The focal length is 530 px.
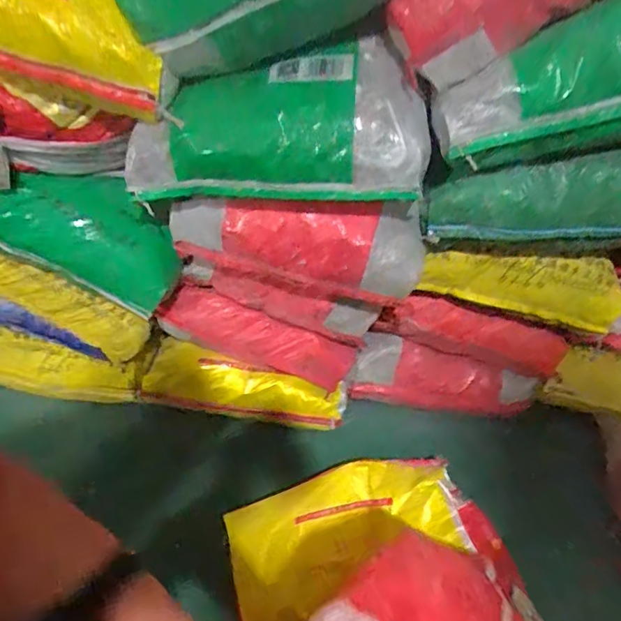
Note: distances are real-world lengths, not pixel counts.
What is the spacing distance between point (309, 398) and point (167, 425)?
296 mm

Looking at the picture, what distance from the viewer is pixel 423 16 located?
0.539m

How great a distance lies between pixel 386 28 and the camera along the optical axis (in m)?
0.579

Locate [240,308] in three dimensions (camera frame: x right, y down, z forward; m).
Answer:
(-0.116, -0.004, 0.874)

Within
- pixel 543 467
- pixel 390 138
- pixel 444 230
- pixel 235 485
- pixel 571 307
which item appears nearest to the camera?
pixel 390 138

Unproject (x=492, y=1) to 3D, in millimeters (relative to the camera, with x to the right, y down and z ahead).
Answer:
(177, -300, 510)

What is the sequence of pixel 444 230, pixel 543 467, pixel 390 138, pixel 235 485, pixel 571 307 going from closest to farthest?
1. pixel 390 138
2. pixel 444 230
3. pixel 571 307
4. pixel 543 467
5. pixel 235 485

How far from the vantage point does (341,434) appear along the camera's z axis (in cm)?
101.1

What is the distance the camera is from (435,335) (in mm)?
895

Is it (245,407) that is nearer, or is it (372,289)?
(372,289)

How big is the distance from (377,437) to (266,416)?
217 millimetres

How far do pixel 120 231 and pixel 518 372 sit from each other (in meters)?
0.703

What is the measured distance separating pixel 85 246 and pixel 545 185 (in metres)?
0.622

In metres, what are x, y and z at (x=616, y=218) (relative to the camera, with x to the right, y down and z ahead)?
(0.371, -0.112, 0.637)

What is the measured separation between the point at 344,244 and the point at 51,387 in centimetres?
68.9

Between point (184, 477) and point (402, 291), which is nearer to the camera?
point (402, 291)

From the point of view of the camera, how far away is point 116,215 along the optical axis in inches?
29.50

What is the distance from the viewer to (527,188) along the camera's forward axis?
633 millimetres

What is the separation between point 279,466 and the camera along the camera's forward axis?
1020mm

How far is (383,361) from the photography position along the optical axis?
3.153 feet

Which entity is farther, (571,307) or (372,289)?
(571,307)

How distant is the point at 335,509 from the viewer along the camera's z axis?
2.603 ft

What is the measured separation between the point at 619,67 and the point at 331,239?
1.159 ft
